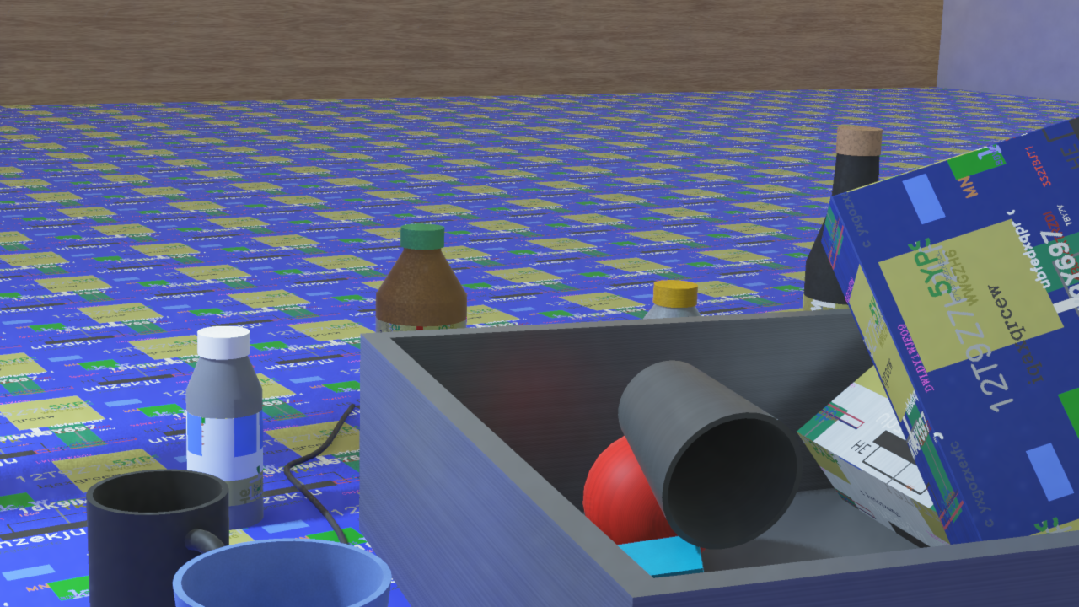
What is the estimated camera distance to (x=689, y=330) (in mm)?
952

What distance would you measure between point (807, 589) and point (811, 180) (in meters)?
2.084

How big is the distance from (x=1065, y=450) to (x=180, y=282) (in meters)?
1.087

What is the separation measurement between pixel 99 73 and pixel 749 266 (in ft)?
7.215

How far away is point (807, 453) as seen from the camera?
1000 millimetres

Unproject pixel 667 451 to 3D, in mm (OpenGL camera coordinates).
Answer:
(58, -68, -707)

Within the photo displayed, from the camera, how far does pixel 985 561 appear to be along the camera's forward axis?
22.70 inches

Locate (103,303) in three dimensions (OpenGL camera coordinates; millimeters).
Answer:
(-423, 0, -1499)

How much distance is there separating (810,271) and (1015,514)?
0.367 metres

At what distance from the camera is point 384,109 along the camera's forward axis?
3640 mm

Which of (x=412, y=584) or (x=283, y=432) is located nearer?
(x=412, y=584)

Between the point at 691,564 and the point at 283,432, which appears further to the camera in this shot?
the point at 283,432

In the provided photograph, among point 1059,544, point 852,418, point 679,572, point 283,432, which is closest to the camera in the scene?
point 1059,544

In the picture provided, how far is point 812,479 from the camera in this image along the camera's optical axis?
39.59 inches

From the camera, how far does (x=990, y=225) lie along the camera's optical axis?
76.4 centimetres

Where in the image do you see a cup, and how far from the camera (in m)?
[719,464], 0.770 m

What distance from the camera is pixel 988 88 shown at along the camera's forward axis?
4.840 m

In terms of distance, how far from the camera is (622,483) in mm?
830
